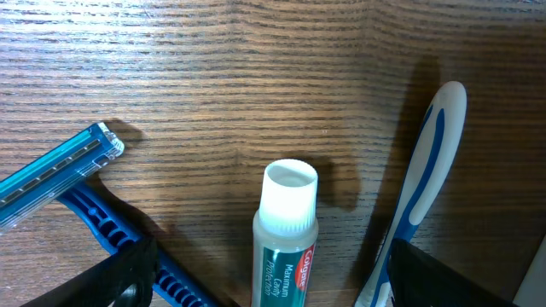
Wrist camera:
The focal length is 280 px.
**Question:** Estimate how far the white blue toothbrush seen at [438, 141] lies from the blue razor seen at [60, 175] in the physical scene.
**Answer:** Looks like 109 millimetres.

